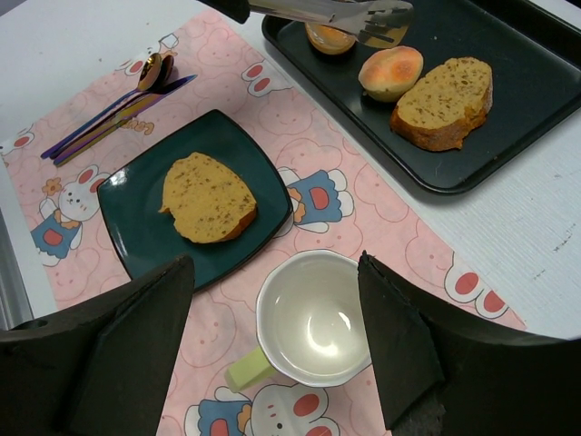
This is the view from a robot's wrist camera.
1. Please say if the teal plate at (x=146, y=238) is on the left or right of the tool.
Left
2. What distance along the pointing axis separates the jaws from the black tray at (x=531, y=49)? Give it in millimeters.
314 millimeters
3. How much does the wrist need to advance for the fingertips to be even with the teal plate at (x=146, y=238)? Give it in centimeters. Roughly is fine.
14 centimeters
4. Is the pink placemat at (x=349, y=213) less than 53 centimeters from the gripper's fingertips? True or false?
True
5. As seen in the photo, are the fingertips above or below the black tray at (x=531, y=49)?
Below
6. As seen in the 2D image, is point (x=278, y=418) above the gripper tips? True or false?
False
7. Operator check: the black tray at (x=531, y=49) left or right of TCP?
Right
